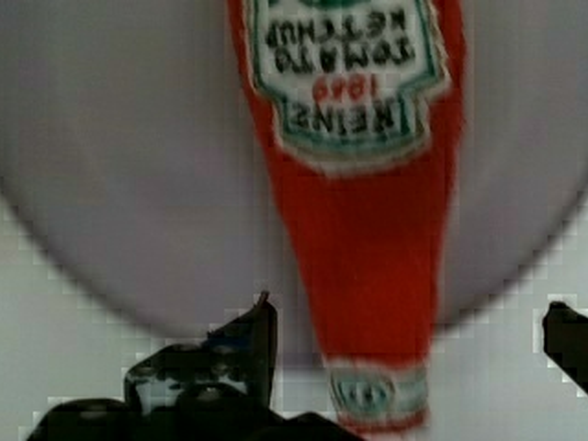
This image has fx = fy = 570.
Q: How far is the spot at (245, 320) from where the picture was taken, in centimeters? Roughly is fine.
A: 14cm.
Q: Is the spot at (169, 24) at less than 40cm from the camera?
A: Yes.
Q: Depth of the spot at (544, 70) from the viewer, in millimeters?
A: 200mm.
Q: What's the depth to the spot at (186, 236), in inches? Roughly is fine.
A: 8in.
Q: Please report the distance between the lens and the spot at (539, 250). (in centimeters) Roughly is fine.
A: 21cm.
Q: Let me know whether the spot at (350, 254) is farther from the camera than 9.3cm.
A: Yes.
